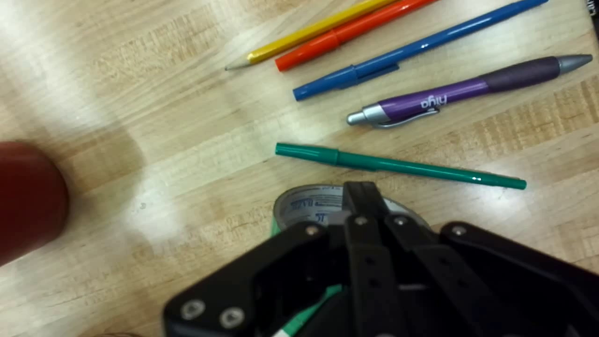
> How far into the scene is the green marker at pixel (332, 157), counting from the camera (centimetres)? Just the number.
21.6
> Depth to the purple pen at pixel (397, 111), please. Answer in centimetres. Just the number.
20.3
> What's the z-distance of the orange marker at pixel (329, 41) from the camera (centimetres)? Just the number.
20.4
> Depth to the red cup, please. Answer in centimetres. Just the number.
21.3
